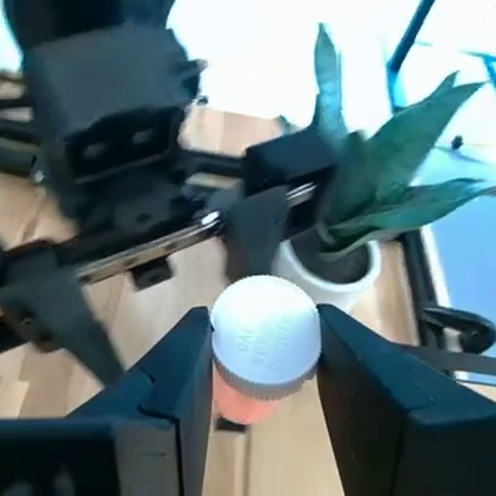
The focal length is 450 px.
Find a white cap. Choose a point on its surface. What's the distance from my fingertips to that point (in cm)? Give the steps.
Where the fingertips would meet: at (265, 325), depth ≈ 10.9 cm
White cap: at (263, 314), depth ≈ 10.4 cm
Forward = object depth − fingertip depth = 10.4 − 10.9 = -0.5 cm
Right of the fingertips ≈ -0.1 cm
Down from the fingertips ≈ -0.3 cm
Distance = √(forward² + right² + down²) = √((-0.5)² + (-0.1)² + (-0.3)²) = 0.6 cm
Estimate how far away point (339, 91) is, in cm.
33.1
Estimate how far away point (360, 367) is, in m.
0.074
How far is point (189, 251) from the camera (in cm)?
47.5
